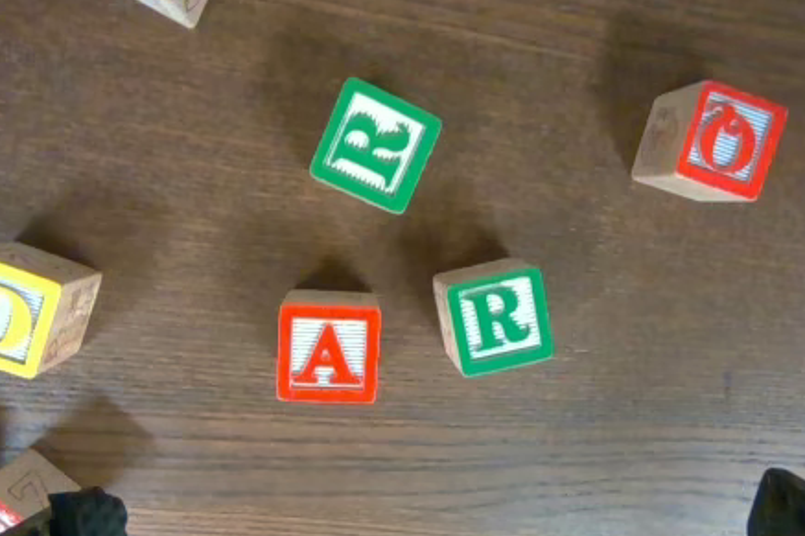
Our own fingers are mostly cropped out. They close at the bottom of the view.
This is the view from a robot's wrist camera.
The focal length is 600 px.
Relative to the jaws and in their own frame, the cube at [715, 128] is 0.092 m right, 0.041 m up and 0.118 m forward.
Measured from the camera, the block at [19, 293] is 0.168 m away.
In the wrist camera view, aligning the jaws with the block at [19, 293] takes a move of 0.113 m left and 0.001 m up.
